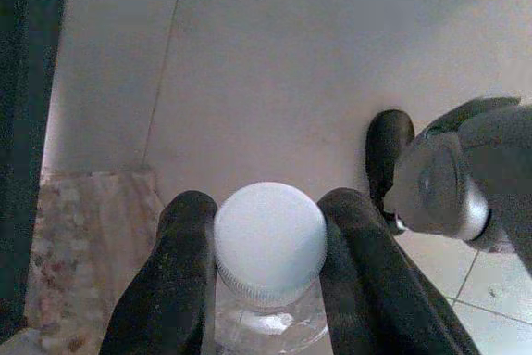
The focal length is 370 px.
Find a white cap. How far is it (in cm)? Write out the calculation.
Location: (269, 226)
Edges: (270, 183), (270, 306)
Size in pixels = 306 - 183 = 123 px
Actual size ≈ 2.8 cm
Distance from the camera = focal length · actual size / size in pixels = 370 · 2.8 / 123 = 8.4 cm
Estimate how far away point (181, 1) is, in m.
0.577
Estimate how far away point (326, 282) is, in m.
0.087
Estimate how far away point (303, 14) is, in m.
0.559
